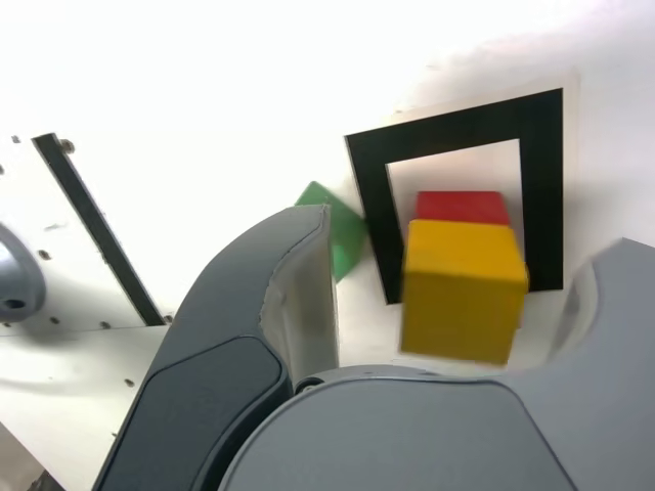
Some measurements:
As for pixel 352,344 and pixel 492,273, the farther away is pixel 352,344.
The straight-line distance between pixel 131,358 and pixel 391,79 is 30 centimetres.
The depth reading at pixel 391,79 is 18 centimetres.
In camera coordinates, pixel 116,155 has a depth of 24 centimetres.
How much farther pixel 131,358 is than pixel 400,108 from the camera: 15 centimetres.
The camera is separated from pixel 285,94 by 20 centimetres.
